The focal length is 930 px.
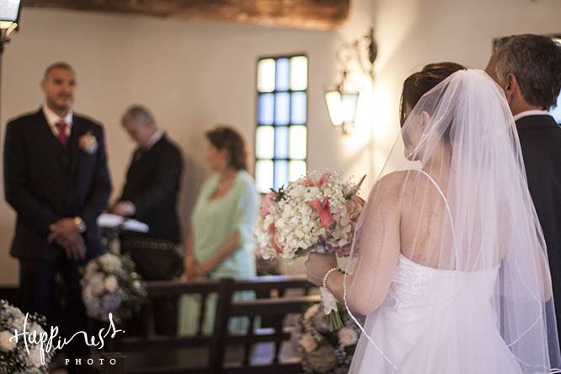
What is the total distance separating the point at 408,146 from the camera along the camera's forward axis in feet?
9.55

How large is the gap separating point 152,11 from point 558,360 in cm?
571

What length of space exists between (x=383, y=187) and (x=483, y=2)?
3679 millimetres

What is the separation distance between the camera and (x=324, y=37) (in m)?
8.27

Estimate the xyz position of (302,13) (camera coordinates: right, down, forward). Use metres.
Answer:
(0.19, -1.44, 7.71)

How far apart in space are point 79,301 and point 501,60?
11.9ft

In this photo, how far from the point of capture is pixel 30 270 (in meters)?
5.84

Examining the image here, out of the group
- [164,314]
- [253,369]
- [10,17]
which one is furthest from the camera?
[164,314]

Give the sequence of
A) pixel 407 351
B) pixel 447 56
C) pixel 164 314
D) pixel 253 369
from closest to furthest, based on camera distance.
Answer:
pixel 407 351 < pixel 253 369 < pixel 447 56 < pixel 164 314

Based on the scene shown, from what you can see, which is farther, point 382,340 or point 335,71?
point 335,71

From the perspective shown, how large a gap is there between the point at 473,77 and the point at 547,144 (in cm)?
51

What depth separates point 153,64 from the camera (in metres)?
9.62

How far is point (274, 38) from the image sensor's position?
8.80 m

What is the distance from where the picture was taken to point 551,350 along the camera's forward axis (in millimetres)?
3150

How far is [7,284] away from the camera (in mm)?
9383

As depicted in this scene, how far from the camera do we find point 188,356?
634 centimetres

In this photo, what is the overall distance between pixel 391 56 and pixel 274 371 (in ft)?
9.68

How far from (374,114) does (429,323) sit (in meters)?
4.68

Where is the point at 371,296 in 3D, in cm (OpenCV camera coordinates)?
(28, 34, 283)

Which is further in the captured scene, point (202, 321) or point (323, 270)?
point (202, 321)

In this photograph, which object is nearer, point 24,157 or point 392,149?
point 392,149

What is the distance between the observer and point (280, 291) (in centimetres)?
573

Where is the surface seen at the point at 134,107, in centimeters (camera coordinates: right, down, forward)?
(-138, -75, 878)
